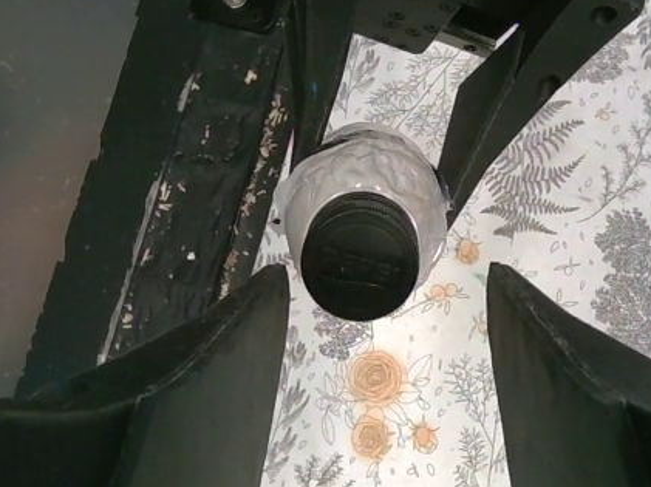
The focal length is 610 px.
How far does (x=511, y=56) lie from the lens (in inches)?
8.28

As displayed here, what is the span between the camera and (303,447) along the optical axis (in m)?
0.45

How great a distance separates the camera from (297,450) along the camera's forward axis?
44.9cm

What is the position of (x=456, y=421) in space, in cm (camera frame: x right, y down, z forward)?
(9.6, 12.9, 44.4)

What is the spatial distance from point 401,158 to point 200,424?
0.12 meters

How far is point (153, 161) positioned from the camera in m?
0.48

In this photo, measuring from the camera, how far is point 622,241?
453 millimetres

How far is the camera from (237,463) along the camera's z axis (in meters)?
0.11

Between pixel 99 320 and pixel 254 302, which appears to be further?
pixel 99 320

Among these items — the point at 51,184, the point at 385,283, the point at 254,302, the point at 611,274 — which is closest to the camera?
the point at 254,302

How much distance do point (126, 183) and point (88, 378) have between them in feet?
1.38

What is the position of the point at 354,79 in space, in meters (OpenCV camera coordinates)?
(0.024, -0.132, 0.483)

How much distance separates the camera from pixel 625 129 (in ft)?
1.53

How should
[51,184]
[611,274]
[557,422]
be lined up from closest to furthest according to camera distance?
1. [557,422]
2. [611,274]
3. [51,184]

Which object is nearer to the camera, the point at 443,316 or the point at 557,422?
the point at 557,422

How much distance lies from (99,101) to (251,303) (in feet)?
1.41

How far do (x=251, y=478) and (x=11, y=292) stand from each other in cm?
42.2

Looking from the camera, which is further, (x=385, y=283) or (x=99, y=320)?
(x=99, y=320)

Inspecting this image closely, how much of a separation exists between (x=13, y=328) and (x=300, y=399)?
21.7 cm

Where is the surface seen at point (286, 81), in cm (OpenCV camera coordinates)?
(-3.1, -13.4, 50.0)

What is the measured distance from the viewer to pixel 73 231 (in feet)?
1.58

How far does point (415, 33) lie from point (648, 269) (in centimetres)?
31.8

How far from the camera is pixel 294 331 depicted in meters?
0.46
